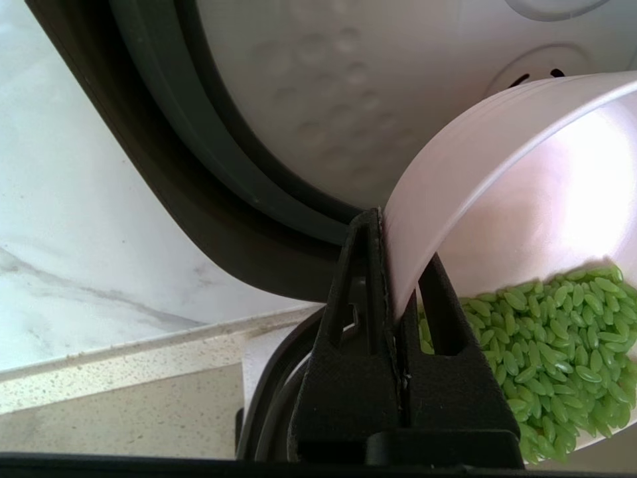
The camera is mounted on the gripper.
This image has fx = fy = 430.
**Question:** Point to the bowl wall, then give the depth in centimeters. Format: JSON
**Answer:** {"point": [578, 172], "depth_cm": 14.9}

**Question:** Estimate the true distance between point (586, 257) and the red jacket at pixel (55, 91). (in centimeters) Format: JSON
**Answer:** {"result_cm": null}

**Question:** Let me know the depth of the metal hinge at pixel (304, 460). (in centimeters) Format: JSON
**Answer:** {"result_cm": null}

